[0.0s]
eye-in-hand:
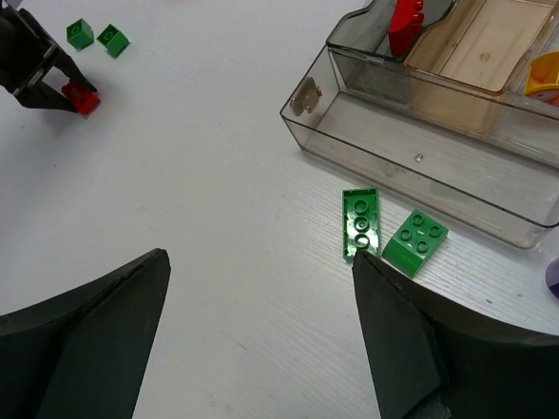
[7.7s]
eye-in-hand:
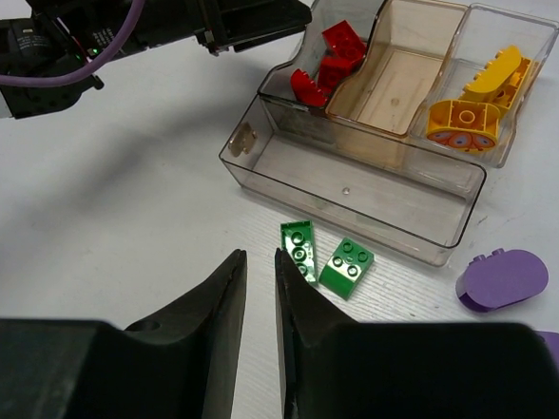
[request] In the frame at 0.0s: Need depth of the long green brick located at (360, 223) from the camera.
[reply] About 336 millimeters.
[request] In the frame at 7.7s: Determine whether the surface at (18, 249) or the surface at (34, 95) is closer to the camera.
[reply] The surface at (34, 95) is in front.
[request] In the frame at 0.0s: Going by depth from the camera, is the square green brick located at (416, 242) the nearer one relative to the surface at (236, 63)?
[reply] yes
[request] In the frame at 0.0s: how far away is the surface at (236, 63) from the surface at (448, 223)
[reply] About 313 millimeters.
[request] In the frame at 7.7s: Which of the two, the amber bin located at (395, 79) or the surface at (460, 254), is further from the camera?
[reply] The amber bin located at (395, 79) is more distant.
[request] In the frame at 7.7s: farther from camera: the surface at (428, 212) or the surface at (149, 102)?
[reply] The more distant is the surface at (149, 102).
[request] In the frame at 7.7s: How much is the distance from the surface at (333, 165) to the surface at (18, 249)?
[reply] Approximately 404 millimeters.
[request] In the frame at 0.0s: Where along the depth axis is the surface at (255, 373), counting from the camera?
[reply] The surface at (255, 373) sits about 327 millimeters away.
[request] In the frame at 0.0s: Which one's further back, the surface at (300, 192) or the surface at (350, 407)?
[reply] The surface at (300, 192) is the more distant one.
